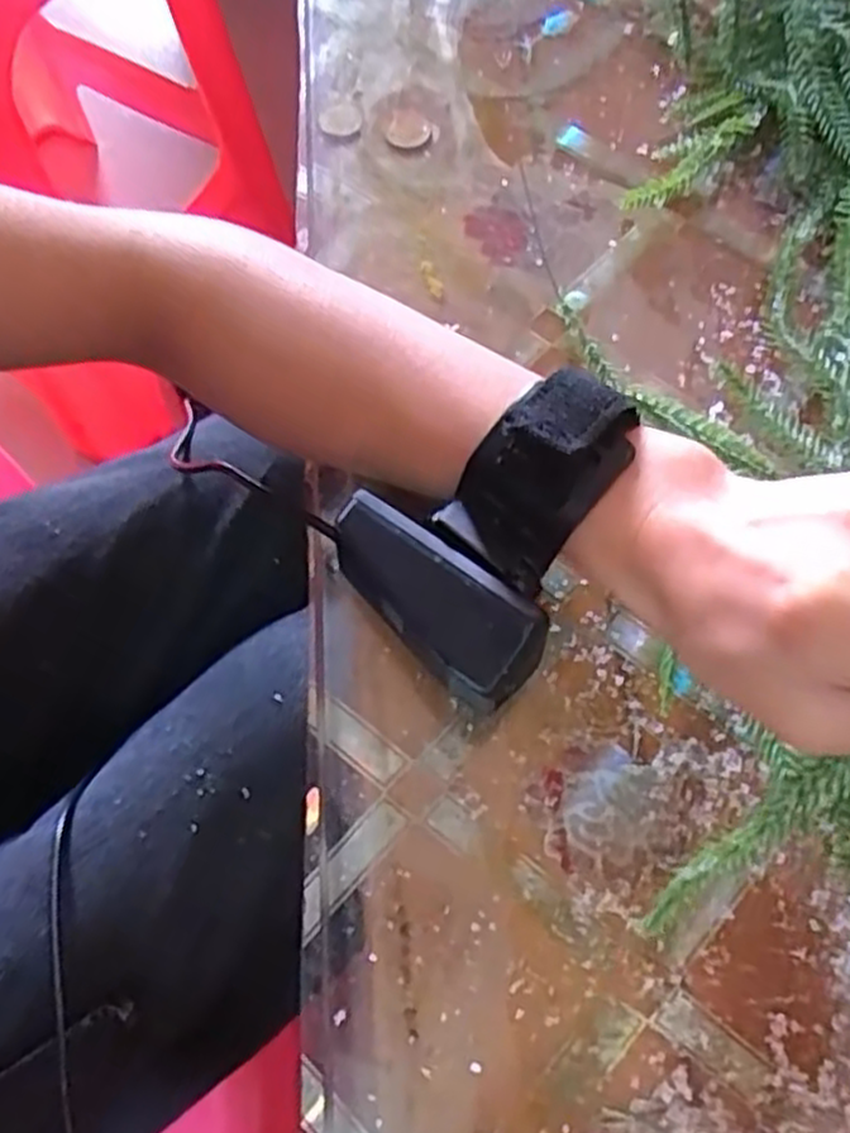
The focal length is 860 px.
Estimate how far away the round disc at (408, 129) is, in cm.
36.3
